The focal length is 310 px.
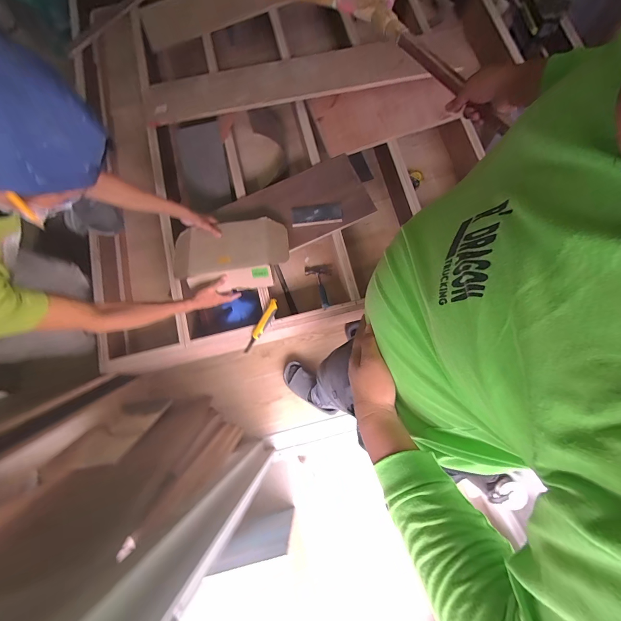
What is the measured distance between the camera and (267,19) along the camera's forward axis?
119.9cm

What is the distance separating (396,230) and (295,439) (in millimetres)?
926

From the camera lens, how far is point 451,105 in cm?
60.2

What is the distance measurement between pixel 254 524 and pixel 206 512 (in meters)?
0.69

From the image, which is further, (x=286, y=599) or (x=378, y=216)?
(x=286, y=599)

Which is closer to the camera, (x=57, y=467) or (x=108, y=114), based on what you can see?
(x=57, y=467)

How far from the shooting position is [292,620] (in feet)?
4.38

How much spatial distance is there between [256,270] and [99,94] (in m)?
1.31

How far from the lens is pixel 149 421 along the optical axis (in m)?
1.10

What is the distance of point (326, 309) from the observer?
1.02 metres

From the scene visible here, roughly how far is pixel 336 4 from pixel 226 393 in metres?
1.25

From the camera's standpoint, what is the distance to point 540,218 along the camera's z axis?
16.9 centimetres

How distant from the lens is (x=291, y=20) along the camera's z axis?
3.863 ft

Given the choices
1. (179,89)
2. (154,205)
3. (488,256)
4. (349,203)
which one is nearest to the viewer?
(488,256)

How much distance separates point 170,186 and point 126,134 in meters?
0.38

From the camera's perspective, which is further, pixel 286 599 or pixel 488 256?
pixel 286 599

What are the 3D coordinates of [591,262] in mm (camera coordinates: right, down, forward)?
(128, -22, 140)

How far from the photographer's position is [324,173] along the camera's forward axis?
1093 millimetres

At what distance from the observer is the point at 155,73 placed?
1.28 metres

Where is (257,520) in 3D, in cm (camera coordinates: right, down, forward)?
(-20.2, 80.7, 118.0)

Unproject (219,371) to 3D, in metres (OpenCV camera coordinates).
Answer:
(-0.384, 0.258, 1.299)

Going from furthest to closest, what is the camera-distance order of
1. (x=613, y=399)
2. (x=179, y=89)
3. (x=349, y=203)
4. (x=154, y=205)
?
(x=179, y=89) > (x=349, y=203) > (x=154, y=205) > (x=613, y=399)

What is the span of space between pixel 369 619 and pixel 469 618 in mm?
1446
